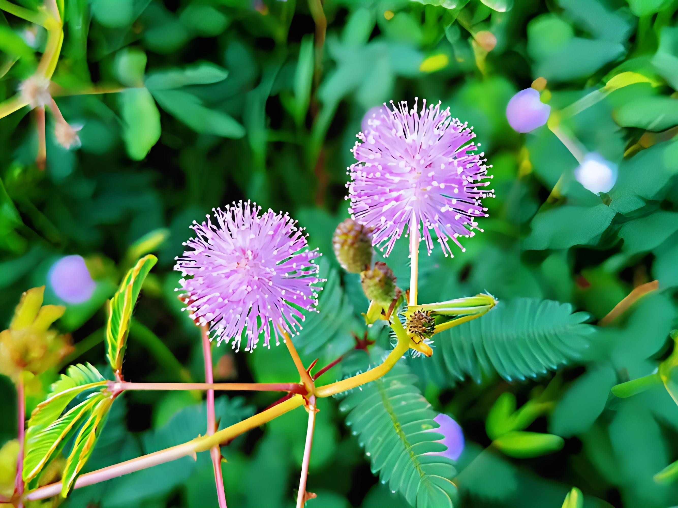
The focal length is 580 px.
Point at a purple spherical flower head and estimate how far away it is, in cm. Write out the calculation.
Pixel: (416, 176)
Edge pixels: (373, 108), (464, 249)
Span in pixels = sqrt((464 - 373)^2 + (249 - 108)^2) = 168 px
Physical span: about 2.2 cm
Depth = focal length * physical span / span in pixels = 580 * 2.2 / 168 = 7.6 cm
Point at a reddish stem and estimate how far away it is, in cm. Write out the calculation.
Pixel: (208, 387)
Edge pixels: (109, 384), (302, 387)
Span in pixels = sqrt((302 - 109)^2 + (387 - 384)^2) = 193 px
Physical span: about 2.5 cm
Depth = focal length * physical span / span in pixels = 580 * 2.5 / 193 = 7.5 cm
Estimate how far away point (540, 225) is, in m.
0.088
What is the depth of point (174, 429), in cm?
9.3
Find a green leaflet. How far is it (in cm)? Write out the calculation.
Pixel: (512, 341)
Edge pixels: (424, 364), (591, 325)
Span in pixels = sqrt((591 - 424)^2 + (364 - 325)^2) = 171 px
Physical span: about 2.4 cm
Depth = focal length * physical span / span in pixels = 580 * 2.4 / 171 = 8.1 cm
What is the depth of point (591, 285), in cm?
8.8
